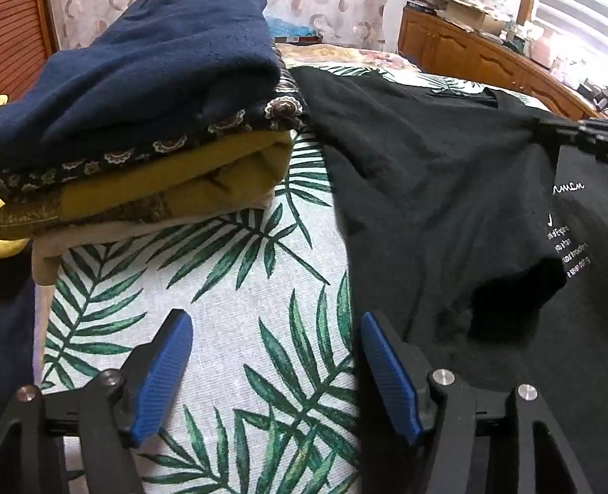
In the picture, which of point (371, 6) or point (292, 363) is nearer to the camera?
point (292, 363)

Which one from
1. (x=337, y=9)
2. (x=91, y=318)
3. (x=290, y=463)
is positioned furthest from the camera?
(x=337, y=9)

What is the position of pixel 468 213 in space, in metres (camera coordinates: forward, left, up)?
(0.172, -0.102, 0.020)

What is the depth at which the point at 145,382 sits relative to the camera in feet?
0.23

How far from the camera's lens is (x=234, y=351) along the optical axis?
0.12 m

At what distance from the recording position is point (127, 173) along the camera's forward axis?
11.3cm

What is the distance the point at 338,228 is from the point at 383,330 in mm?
71

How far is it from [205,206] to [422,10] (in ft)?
7.51

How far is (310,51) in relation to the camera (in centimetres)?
115.8

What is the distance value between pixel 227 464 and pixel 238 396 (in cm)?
2.7

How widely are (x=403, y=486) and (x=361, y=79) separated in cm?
30.9

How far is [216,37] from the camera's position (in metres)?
0.10

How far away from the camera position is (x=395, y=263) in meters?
0.14

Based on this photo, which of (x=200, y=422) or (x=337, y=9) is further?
(x=337, y=9)

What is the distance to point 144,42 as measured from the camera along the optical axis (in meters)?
0.16

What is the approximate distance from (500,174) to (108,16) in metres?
2.07

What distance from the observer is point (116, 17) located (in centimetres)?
120.4

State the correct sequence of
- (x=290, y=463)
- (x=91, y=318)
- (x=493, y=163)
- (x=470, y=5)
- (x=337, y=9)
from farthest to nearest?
(x=337, y=9) > (x=470, y=5) > (x=493, y=163) > (x=91, y=318) > (x=290, y=463)

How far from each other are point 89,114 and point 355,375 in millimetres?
145

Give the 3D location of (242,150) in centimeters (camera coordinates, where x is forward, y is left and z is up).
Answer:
(12.4, 2.5, 4.1)

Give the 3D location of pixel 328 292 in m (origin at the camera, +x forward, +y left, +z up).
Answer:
(0.139, -0.011, -0.021)

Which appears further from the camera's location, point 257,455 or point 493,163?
point 493,163

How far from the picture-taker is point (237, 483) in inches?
3.32
